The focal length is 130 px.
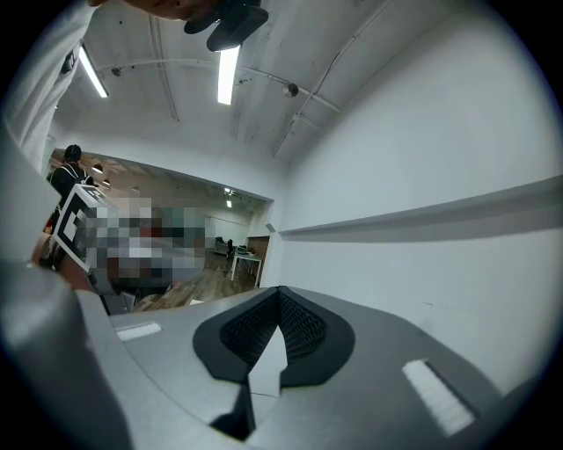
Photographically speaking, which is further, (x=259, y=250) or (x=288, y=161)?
(x=259, y=250)

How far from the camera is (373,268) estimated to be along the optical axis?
0.814 metres

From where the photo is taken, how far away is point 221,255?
602.8cm

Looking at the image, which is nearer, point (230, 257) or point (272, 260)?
point (272, 260)

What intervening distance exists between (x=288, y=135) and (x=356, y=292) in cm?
258.3

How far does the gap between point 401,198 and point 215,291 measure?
3.175 m

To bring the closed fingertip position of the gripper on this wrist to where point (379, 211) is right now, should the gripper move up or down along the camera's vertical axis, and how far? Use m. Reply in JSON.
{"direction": "up", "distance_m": 0.122}

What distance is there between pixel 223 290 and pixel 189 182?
5.115 m

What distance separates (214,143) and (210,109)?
710 millimetres

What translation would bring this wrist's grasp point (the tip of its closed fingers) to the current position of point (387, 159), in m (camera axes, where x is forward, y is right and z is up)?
(0.619, 0.758, 0.495)

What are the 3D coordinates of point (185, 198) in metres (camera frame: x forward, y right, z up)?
(5.034, -4.274, 1.056)

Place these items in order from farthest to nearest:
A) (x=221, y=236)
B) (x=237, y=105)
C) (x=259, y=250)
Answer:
(x=221, y=236)
(x=259, y=250)
(x=237, y=105)

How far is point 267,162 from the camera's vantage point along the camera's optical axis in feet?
9.227

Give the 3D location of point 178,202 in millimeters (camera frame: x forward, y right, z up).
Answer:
(4862, -4521, 848)

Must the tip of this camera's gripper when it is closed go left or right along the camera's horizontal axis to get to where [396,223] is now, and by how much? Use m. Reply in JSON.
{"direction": "right", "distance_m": 0.799}

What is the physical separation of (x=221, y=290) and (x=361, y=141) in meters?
3.405

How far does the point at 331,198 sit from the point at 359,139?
0.650 meters

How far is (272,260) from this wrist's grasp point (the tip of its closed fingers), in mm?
2510

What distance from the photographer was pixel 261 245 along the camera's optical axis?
13.797 ft

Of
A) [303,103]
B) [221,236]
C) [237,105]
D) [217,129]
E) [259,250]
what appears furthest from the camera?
[221,236]

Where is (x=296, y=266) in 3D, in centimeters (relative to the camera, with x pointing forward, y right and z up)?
(187.2, 23.2, -66.5)

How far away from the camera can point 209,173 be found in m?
2.310

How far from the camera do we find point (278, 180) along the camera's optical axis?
284.3 cm

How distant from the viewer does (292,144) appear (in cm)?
241.7

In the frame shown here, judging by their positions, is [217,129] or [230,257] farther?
[230,257]

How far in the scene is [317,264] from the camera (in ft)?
4.798

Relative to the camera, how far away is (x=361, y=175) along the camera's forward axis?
95.4 cm
